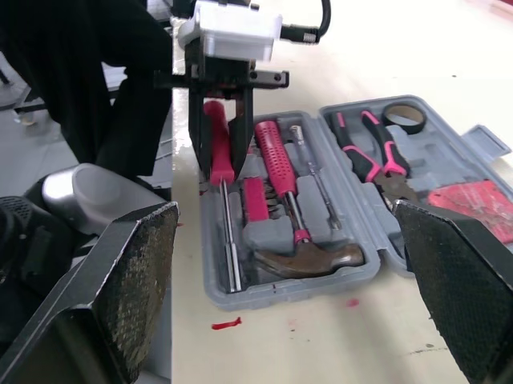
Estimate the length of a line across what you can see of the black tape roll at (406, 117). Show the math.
True span ≈ 4.2 cm
Endpoints: (385, 109), (424, 125)
Span in the image = √((424 − 385)² + (125 − 109)²) = 42 px
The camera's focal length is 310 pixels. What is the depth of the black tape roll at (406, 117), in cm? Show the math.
Distance = focal length × true span / span in the image = 310 × 4.2 / 42 = 31.0 cm
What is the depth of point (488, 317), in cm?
6.1
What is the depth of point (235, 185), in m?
0.28
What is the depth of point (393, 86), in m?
0.39
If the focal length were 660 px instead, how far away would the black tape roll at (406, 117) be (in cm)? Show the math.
Distance = focal length × true span / span in the image = 660 × 4.2 / 42 = 66.0 cm
